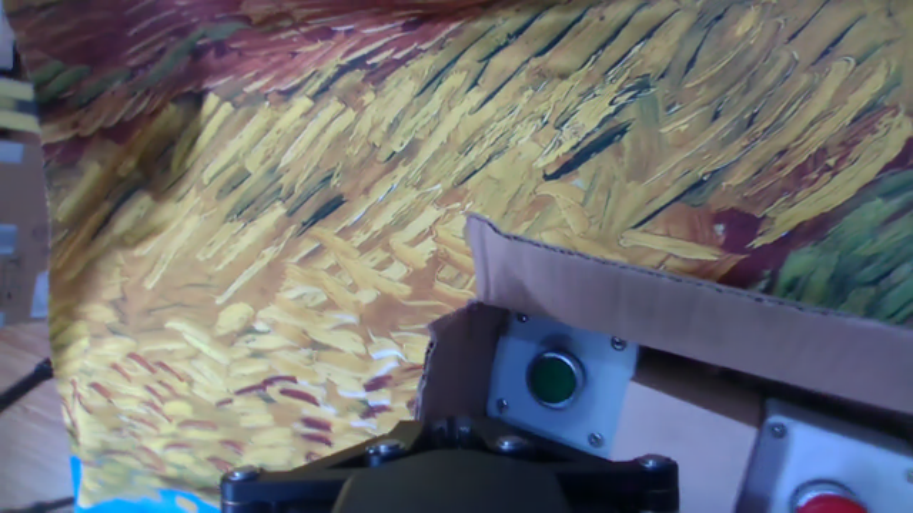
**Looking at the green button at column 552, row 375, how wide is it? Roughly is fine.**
Probably around 0.03 m.

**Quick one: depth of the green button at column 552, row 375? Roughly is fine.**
I'd say 0.34 m.

